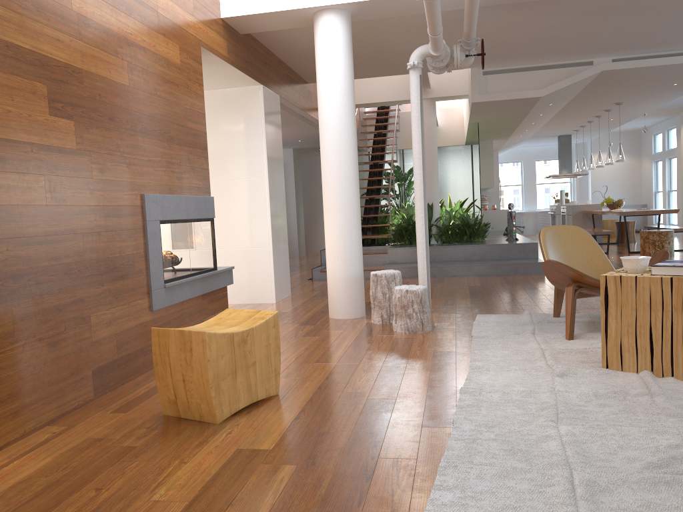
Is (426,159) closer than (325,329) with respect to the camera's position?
No

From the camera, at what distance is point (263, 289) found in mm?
6287

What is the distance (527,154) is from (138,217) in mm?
15260

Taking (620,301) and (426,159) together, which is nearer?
(620,301)

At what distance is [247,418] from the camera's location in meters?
2.72

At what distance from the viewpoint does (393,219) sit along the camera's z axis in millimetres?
11394

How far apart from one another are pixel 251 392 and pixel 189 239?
176cm

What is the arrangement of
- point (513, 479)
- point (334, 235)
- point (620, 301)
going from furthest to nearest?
point (334, 235), point (620, 301), point (513, 479)

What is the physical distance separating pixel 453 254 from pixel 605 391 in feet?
18.5

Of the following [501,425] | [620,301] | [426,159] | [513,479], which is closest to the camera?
[513,479]

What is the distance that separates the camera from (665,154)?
14.2 meters

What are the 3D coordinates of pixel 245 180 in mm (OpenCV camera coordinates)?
(-1007, -797, 6224)

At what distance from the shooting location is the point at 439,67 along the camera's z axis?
206 inches

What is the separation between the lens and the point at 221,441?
2.45 meters

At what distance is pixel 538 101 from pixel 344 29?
12.8ft

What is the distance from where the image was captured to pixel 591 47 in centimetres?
697

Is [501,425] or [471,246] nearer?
[501,425]

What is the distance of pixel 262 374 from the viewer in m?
2.93

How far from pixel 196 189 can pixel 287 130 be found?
5746 mm

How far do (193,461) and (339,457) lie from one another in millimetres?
564

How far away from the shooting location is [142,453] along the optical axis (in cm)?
237

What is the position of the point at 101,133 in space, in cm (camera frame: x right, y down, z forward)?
(-132, -68, 326)

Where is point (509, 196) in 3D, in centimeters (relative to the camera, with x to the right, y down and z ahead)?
(495, -175, 1738)
